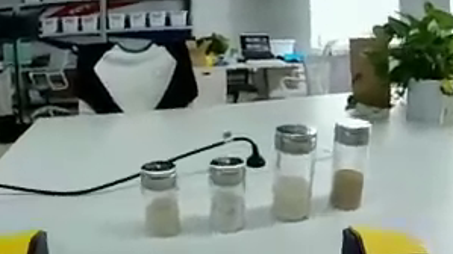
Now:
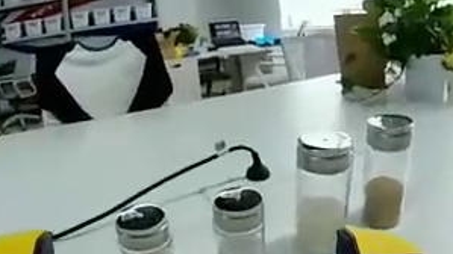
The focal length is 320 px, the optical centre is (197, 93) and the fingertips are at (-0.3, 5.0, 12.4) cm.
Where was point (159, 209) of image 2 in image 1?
[171, 163]
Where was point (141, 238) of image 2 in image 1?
[157, 180]
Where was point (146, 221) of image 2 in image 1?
[161, 169]
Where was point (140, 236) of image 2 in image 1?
[156, 178]
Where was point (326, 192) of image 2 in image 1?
[298, 173]
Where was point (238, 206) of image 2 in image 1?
[226, 166]
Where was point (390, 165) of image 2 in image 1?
[354, 159]
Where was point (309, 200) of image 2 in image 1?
[285, 178]
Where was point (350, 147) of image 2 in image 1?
[314, 135]
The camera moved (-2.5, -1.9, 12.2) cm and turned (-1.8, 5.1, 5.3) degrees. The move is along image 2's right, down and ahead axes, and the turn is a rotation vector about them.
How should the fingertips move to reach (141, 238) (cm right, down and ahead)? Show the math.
In image 1: (157, 180)
Lens distortion: too large to triangulate
Estimated depth ≈ 22.6 cm
Right of the camera ≈ -4.3 cm
Down from the camera ≈ 11.2 cm
Offset = (right, down, depth) − fingertips = (-4.3, 11.2, 22.6) − (-0.3, 5.0, 12.4) = (-4.0, 6.2, 10.2) cm
Between the fingers? no
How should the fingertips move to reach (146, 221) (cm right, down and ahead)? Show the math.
In image 1: (161, 169)
Lens distortion: too large to triangulate
Estimated depth ≈ 23.7 cm
Right of the camera ≈ -4.1 cm
Down from the camera ≈ 10.2 cm
Offset = (right, down, depth) − fingertips = (-4.1, 10.2, 23.7) − (-0.3, 5.0, 12.4) = (-3.8, 5.2, 11.3) cm
Between the fingers? no
